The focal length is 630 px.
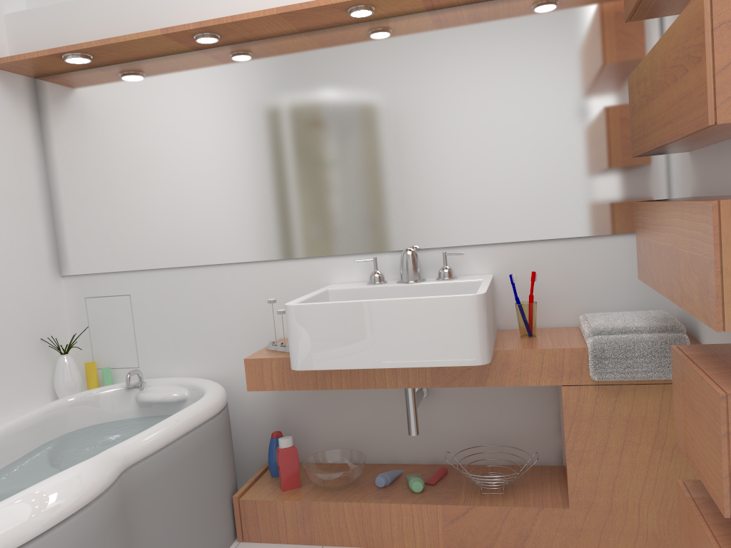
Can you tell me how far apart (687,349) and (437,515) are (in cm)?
108

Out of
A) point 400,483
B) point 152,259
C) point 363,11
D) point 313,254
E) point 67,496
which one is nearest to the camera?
point 67,496

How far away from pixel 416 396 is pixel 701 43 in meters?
1.59

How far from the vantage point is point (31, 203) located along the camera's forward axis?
274 cm

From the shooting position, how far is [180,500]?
210 centimetres

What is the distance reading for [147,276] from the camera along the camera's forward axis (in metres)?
2.79

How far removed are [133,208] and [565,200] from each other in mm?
1798

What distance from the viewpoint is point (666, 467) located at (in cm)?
200

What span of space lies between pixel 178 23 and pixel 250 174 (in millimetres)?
639

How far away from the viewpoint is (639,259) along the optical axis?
77.3 inches

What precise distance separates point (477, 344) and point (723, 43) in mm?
1050

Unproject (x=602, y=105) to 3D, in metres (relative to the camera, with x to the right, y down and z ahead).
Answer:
(0.84, -0.60, 2.25)

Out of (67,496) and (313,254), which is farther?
(313,254)

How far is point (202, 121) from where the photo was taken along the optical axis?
2636 mm

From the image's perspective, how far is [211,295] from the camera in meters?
2.72

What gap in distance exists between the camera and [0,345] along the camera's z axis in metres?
2.54

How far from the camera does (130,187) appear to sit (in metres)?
2.75

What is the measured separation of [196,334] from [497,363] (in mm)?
1347

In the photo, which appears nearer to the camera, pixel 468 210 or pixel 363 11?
pixel 363 11

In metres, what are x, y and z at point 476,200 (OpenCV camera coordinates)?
(0.42, -0.28, 2.40)

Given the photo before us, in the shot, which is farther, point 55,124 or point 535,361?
point 55,124

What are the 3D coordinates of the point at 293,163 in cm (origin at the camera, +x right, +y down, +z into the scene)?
(-29, -45, 256)

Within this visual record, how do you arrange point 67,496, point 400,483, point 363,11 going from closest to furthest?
point 67,496 < point 363,11 < point 400,483
